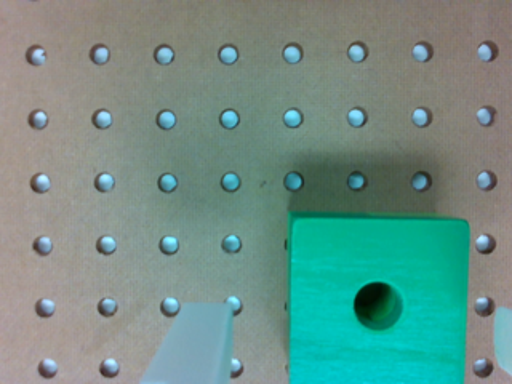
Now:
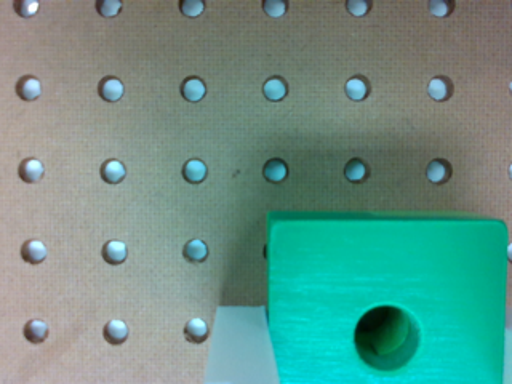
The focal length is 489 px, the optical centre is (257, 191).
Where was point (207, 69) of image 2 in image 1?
[240, 104]
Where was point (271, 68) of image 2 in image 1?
[289, 102]
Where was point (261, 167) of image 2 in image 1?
[282, 178]
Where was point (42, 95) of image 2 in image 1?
[112, 124]
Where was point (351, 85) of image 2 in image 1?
[352, 115]
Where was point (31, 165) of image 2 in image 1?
[103, 178]
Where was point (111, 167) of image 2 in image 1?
[165, 179]
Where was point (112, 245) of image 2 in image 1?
[167, 240]
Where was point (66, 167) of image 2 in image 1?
[131, 179]
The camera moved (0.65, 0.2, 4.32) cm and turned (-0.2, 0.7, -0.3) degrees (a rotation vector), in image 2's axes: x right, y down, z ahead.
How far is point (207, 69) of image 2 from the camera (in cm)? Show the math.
In image 1: (240, 104)
Lens distortion: small
Without the rotation = (240, 104) rotated by (0.2, -0.7, 0.3) degrees = (234, 102)
Shift in y = 102 − 69 = 33 px
Pixels from centre = 102 − 191 = -89 px
Depth = (focal length × move down − pixels from centre × move ahead) / shift = (489 × 0.2 − (-89) × 4.32) / 33 = (97.8 − (-384.48)) / 33 = 482.28 / 33 = 14.6 cm
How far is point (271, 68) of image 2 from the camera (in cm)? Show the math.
In image 1: (289, 102)
Lens distortion: small
Without the rotation = (289, 102) rotated by (0.2, -0.7, 0.3) degrees = (283, 100)
Shift in y = 100 − 68 = 32 px
Pixels from centre = 100 − 191 = -91 px
Depth = (focal length × move down − pixels from centre × move ahead) / shift = (489 × 0.2 − (-91) × 4.32) / 32 = (97.8 − (-393.12)) / 32 = 490.92 / 32 = 15.3 cm
